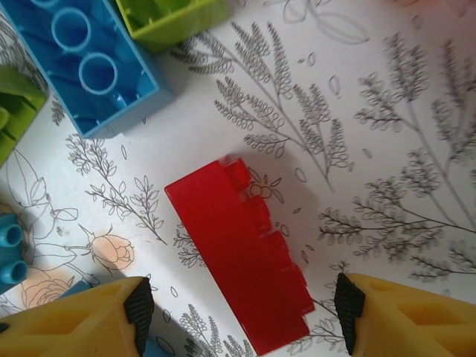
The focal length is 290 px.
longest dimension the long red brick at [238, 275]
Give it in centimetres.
6.3
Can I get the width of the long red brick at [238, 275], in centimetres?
2.7
